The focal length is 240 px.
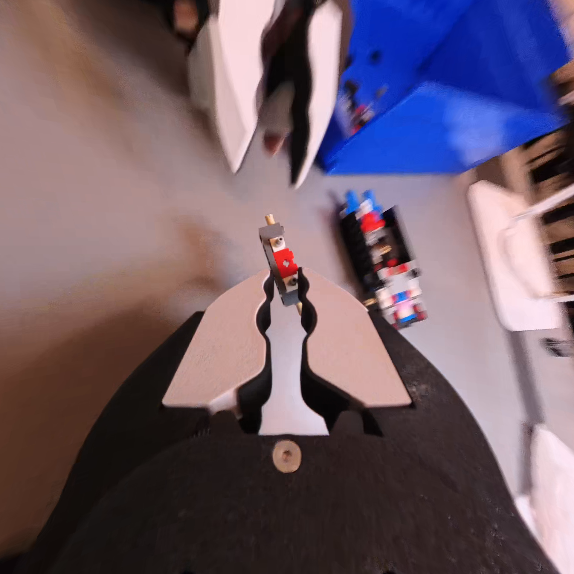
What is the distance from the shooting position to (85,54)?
16.7 centimetres

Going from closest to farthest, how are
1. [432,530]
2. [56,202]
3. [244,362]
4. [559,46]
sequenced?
[432,530] → [244,362] → [56,202] → [559,46]

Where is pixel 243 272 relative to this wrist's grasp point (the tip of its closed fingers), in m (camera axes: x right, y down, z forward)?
(-0.032, -0.002, 0.036)

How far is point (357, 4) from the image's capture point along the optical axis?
27.2 cm

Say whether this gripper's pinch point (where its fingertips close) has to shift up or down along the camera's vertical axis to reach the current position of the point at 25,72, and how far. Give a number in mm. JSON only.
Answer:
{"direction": "up", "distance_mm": 124}

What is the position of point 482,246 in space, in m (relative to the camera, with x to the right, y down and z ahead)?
(0.279, -0.058, 0.345)

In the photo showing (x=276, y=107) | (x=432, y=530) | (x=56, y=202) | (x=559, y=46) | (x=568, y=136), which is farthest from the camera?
(x=568, y=136)

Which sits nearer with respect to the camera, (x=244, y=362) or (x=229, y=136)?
(x=244, y=362)

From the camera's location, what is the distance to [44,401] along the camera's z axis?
0.12 metres

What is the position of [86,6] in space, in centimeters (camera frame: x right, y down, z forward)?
(-14.7, -20.5, 17.6)

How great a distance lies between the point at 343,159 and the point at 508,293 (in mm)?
313

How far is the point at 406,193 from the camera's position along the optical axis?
294 mm

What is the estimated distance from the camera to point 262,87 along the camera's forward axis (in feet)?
0.57

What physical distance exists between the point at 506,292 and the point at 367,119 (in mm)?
301

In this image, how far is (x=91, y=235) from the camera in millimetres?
144

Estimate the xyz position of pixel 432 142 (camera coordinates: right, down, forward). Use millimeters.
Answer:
(138, -137, 229)

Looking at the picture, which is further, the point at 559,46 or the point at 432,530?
the point at 559,46

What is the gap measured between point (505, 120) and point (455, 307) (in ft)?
0.61

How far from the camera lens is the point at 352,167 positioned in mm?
237

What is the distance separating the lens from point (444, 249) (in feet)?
0.99

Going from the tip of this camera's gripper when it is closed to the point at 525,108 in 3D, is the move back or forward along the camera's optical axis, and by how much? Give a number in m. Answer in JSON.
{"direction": "forward", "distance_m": 0.151}

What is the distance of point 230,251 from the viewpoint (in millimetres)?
179

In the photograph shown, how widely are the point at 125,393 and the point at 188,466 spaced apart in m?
0.03

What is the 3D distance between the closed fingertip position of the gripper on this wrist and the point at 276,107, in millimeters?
119

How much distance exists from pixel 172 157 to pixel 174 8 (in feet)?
0.30

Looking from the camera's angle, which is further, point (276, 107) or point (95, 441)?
point (276, 107)

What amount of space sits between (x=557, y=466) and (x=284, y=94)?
484 millimetres
